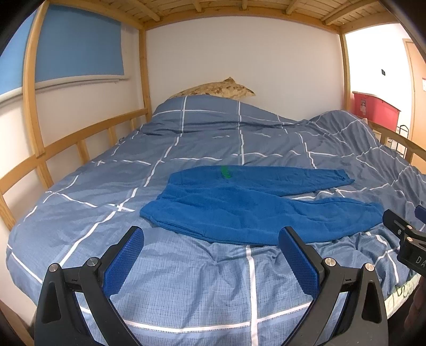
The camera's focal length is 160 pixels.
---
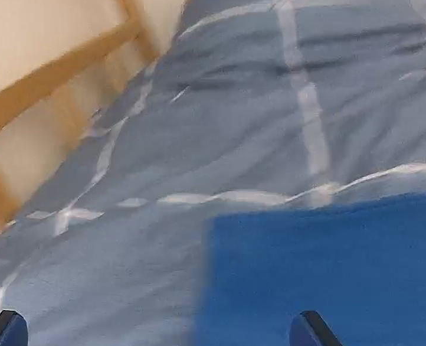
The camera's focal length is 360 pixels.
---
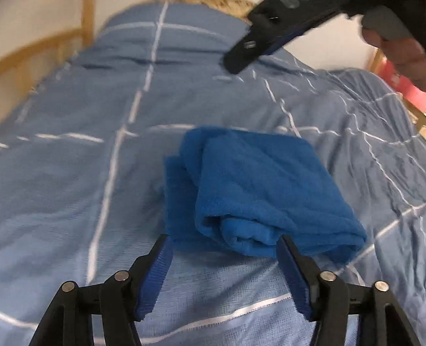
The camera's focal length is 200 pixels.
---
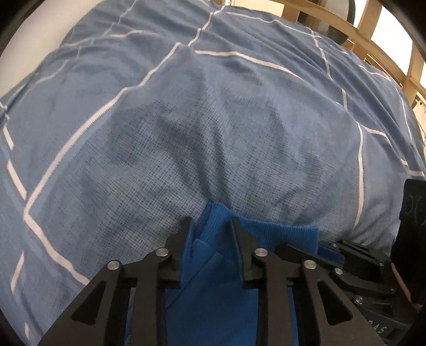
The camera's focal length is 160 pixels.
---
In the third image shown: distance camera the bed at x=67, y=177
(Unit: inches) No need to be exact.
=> approximately 9 inches
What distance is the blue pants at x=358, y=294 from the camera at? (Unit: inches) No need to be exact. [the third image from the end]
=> approximately 8 inches
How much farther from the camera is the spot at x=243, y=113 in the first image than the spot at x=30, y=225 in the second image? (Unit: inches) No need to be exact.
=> 20 inches
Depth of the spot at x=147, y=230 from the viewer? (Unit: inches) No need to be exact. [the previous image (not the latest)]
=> approximately 8 inches
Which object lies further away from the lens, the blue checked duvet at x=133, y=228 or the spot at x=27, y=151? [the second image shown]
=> the spot at x=27, y=151
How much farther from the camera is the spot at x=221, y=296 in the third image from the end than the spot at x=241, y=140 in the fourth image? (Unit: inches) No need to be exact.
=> 4 inches
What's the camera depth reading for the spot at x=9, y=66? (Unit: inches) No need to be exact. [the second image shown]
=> approximately 27 inches
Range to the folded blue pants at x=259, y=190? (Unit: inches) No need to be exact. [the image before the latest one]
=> approximately 7 inches
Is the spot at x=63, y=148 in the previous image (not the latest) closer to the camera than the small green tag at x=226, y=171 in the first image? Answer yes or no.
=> yes
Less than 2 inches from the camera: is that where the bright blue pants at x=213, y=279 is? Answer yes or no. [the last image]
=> no
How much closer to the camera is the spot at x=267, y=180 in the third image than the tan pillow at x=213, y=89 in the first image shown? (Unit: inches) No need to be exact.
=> 28 inches
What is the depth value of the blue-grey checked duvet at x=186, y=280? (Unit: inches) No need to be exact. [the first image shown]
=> approximately 8 inches
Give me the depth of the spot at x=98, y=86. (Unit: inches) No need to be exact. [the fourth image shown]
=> approximately 6 inches
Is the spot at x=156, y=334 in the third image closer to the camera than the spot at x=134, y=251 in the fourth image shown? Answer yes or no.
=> no
